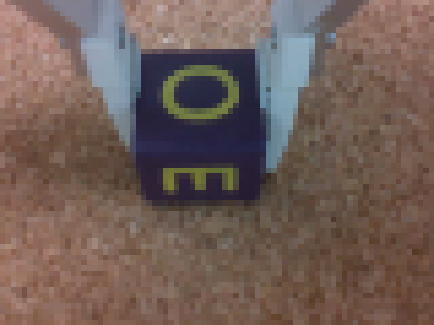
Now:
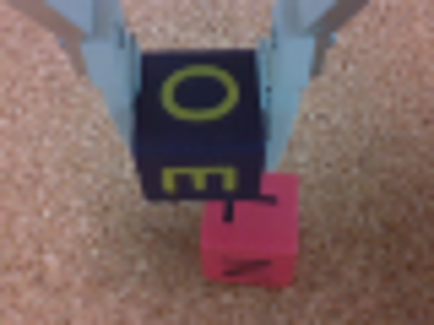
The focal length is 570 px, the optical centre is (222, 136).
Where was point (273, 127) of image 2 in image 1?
moved
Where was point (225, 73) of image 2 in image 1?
moved
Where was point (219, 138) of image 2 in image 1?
moved
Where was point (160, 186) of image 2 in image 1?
moved
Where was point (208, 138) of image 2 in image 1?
moved
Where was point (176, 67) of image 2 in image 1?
moved
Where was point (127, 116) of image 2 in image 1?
moved
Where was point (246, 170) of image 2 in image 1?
moved
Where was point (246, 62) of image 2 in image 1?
moved
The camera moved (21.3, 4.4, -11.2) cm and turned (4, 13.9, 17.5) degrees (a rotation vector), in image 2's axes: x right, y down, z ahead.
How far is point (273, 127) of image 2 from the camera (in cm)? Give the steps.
Match in image 1: it moved, so can't triangulate
Depth ≈ 16.9 cm
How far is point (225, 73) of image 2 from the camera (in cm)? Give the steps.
Match in image 1: it moved, so can't triangulate
Depth ≈ 17.2 cm
